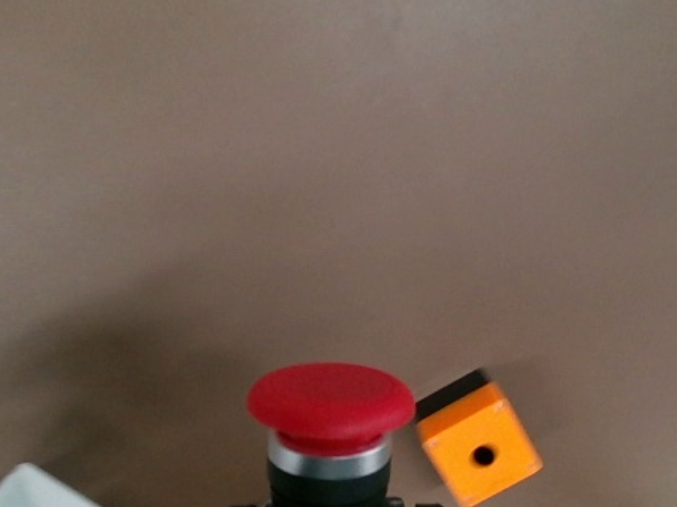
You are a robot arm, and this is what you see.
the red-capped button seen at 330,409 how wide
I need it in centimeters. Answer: About 4 cm across.
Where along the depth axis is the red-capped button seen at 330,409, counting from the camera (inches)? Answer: 5 in, roughly.
